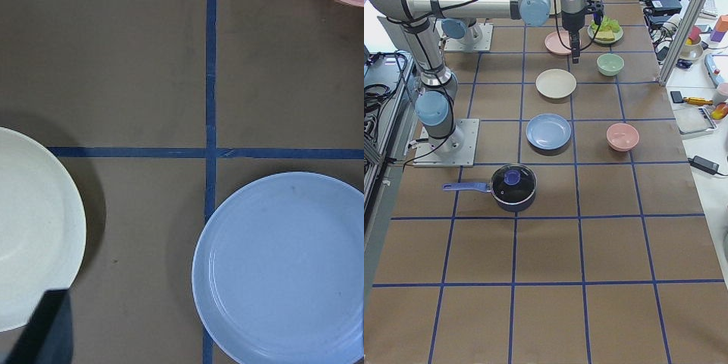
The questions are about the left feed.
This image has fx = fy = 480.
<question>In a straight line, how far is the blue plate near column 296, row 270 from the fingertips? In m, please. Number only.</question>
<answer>0.348</answer>
